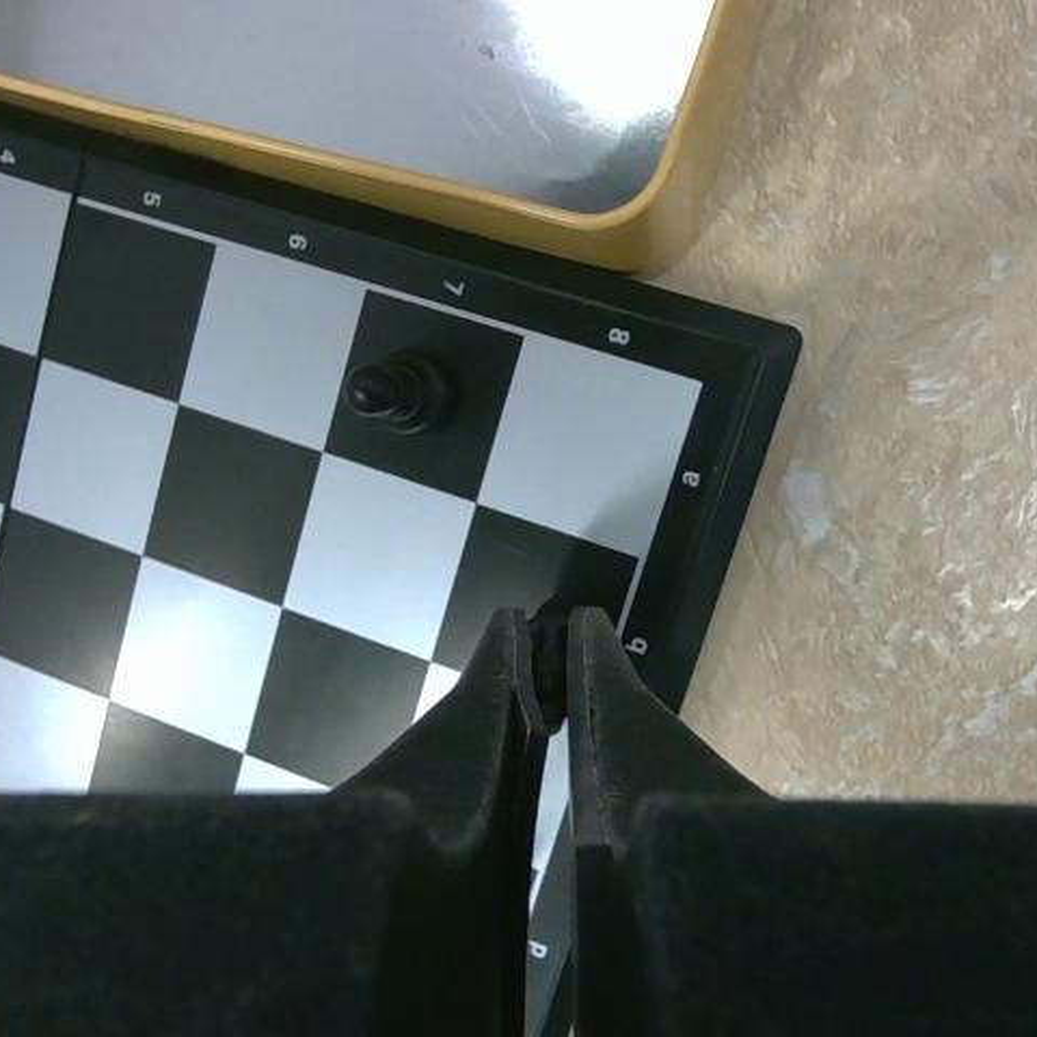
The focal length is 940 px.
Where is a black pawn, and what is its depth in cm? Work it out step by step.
Location: (394, 389)
Edge pixels: (398, 353), (398, 433)
Apparent span = 433 - 353 = 80 px
Real span ~ 1.4 cm
Depth = focal length * real span / apparent span = 940 * 1.4 / 80 = 16.4 cm
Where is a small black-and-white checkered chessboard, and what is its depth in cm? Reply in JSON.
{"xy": [70, 562], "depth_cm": 19.0}
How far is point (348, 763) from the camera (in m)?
0.183
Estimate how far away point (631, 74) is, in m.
0.173
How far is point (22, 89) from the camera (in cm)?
14.5
